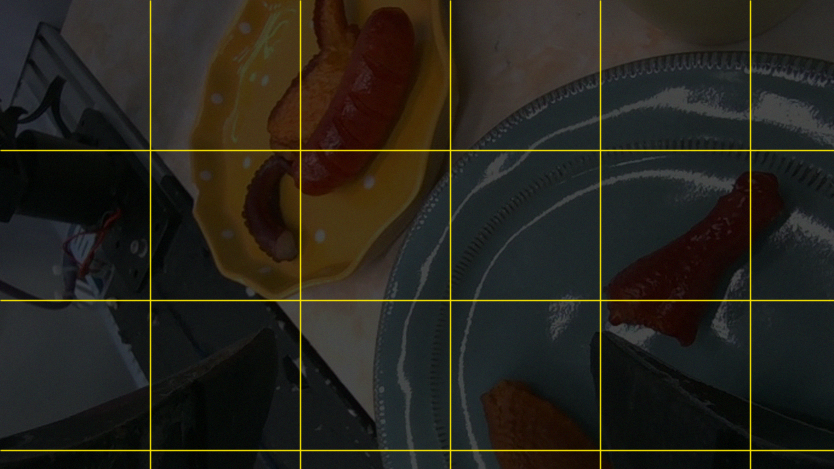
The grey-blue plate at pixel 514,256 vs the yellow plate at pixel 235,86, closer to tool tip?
grey-blue plate

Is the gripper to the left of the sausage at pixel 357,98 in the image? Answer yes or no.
No

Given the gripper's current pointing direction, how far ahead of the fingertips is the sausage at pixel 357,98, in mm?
131

